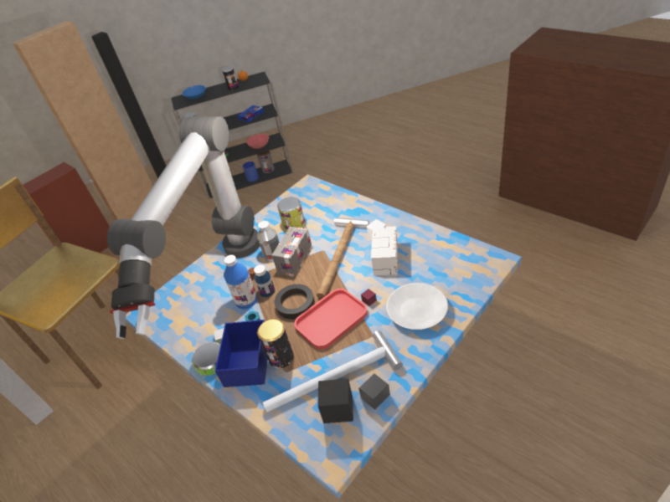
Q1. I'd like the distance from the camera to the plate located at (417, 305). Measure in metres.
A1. ~1.37m

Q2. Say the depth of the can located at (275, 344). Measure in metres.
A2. ~1.22m

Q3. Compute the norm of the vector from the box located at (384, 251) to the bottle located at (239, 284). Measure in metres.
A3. ~0.41m

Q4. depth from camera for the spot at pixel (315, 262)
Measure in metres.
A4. ~1.55m

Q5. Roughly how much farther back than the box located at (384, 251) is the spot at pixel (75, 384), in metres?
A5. ~0.98m

